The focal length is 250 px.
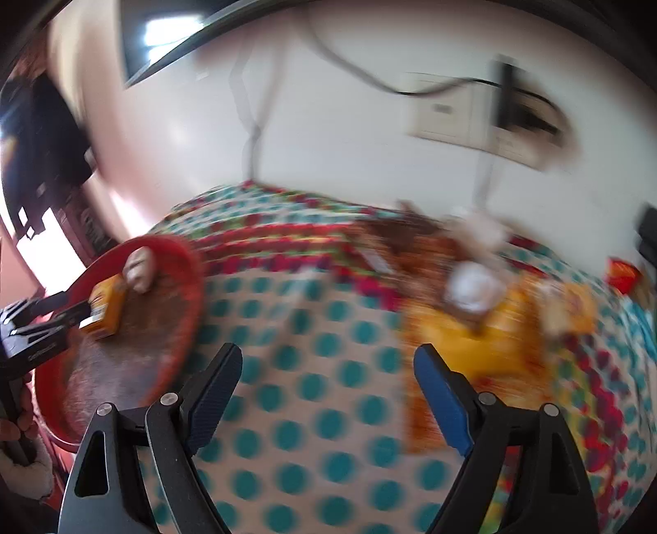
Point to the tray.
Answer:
(184, 263)

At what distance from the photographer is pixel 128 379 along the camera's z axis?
188mm

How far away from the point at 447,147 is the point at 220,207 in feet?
1.232

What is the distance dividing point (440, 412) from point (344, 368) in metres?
0.126

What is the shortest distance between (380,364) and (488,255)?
16.8 centimetres

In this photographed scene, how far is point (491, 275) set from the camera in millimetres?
173

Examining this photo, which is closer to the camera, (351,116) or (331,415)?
(331,415)

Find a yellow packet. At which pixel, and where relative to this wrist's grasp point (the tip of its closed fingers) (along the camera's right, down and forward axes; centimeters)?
(472, 341), offset (9.0, 0.3, 0.8)

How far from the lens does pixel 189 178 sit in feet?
1.764

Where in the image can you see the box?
(107,306)

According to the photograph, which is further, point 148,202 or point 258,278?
point 148,202

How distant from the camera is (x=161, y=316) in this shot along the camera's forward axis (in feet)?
0.813

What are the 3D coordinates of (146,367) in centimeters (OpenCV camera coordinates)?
(-18.7, 9.2, 19.9)

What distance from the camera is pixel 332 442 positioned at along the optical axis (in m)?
0.154

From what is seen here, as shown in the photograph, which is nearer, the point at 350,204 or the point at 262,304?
the point at 262,304

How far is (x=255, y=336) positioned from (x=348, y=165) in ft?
0.881

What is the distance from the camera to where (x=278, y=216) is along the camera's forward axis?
0.367 metres

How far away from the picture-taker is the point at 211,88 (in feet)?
1.082

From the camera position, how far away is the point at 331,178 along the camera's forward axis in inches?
14.62

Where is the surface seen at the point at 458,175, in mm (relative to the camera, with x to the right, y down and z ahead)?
(168, -133, 274)
